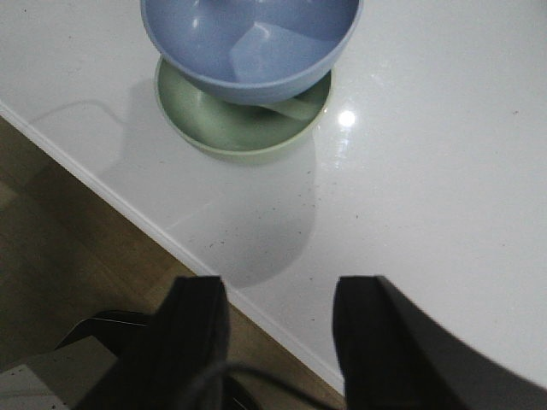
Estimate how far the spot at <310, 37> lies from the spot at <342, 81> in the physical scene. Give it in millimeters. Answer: about 70 millimeters
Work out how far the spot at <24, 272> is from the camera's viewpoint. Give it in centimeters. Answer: about 103.7 centimeters
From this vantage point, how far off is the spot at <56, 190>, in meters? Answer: about 1.116 meters
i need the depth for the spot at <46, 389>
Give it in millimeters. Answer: about 631 millimeters
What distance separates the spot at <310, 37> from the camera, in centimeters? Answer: about 32.6 centimeters
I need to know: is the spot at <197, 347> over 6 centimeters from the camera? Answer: yep
